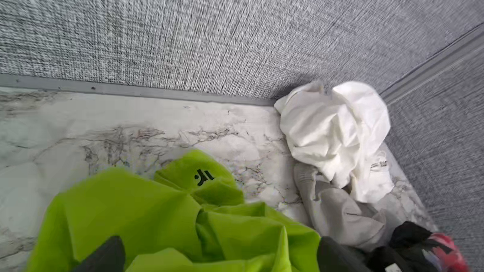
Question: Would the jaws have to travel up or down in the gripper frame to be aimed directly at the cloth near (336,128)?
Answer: Down.

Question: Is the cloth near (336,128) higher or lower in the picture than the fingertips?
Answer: Higher.

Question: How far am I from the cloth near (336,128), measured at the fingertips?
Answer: Approx. 31.8 cm.

